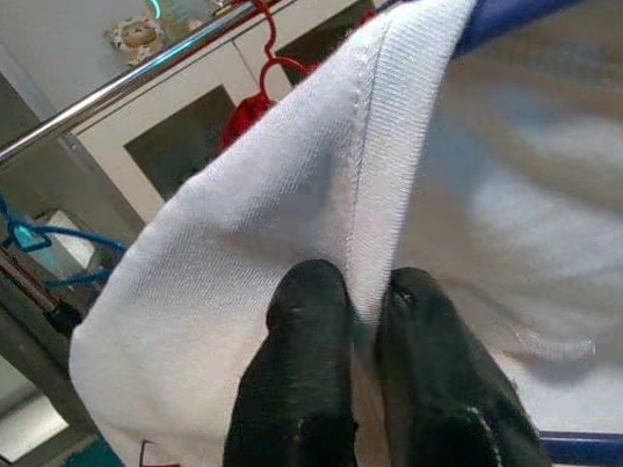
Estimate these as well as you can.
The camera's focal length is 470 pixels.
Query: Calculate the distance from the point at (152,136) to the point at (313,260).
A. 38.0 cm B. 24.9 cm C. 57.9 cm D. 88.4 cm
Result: D. 88.4 cm
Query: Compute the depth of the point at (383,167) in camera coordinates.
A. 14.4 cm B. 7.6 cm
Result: B. 7.6 cm
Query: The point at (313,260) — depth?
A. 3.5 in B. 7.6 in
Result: A. 3.5 in
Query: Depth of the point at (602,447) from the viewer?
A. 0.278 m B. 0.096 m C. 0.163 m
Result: B. 0.096 m
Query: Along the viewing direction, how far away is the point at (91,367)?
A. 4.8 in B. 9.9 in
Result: A. 4.8 in
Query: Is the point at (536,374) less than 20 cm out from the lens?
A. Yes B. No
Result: A. Yes
